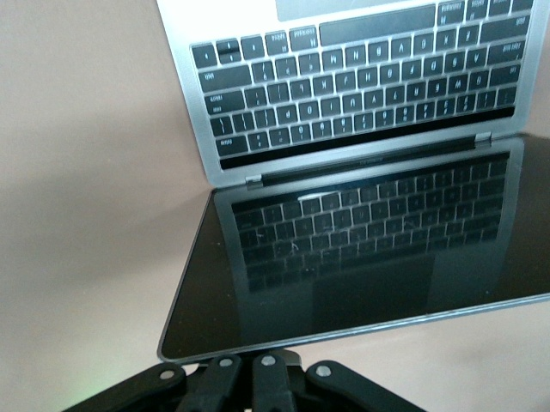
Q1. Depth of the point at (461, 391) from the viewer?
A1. Somewhere near 51.9 cm.

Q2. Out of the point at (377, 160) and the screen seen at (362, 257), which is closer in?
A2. The screen seen at (362, 257), by the look of it.

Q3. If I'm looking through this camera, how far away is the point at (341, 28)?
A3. Somewhere near 25.9 cm.

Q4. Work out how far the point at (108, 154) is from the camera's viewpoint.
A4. The camera is 29.1 cm from the point at (108, 154).

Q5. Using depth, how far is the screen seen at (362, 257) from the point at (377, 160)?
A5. It's about 15.9 cm.

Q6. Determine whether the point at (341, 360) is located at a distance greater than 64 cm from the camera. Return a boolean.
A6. false

